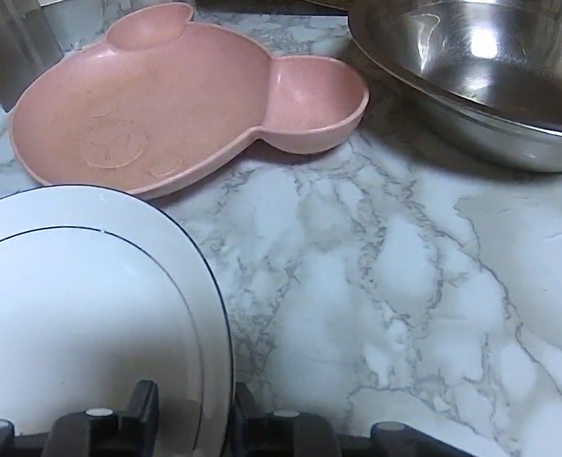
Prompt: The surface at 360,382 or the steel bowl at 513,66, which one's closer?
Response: The surface at 360,382.

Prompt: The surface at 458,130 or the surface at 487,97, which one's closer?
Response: The surface at 458,130.

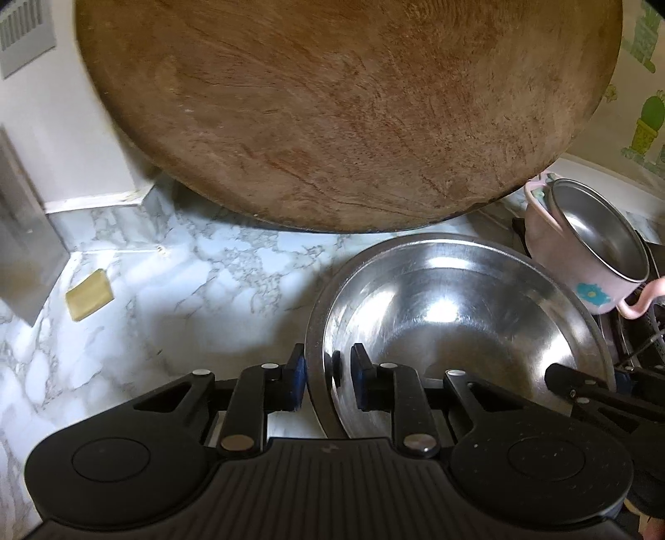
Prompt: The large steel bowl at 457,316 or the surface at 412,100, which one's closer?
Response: The surface at 412,100.

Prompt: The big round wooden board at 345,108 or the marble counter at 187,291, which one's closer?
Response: The big round wooden board.

